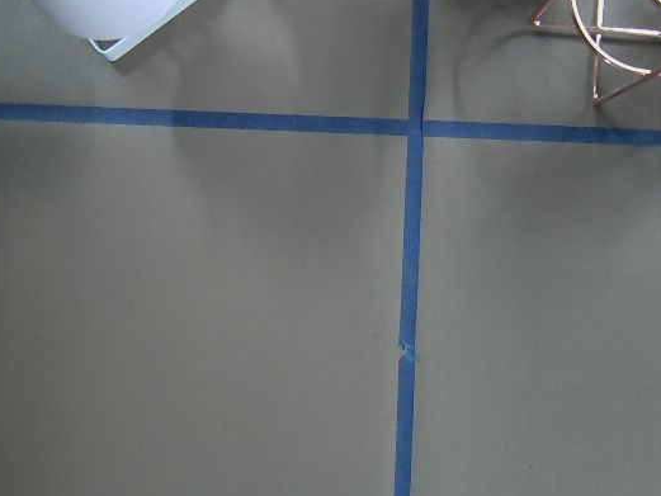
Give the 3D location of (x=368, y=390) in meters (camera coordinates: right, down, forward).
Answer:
(0.023, 0.086, 0.356)

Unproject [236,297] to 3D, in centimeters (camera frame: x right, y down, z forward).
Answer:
(-5.7, 3.0, 35.5)

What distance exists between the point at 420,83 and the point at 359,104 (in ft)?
0.13

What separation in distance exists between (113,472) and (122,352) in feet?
0.24

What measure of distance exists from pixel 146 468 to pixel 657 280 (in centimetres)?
33.1

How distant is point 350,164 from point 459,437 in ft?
0.59

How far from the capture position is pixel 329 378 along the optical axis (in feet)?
1.17

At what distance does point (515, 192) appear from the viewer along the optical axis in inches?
14.15

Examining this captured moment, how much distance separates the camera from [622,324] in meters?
0.36

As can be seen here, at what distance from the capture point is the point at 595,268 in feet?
1.18

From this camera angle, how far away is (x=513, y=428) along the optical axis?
35.8cm

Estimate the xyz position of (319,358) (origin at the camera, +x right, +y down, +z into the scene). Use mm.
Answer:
(-7, 67, 356)

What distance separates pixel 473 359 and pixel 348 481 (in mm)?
106

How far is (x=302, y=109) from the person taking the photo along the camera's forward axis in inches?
14.05

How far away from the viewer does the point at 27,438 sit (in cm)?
35.2

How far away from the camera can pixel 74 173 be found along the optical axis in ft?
1.16

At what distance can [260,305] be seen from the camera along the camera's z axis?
1.166 ft

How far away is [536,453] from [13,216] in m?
0.35
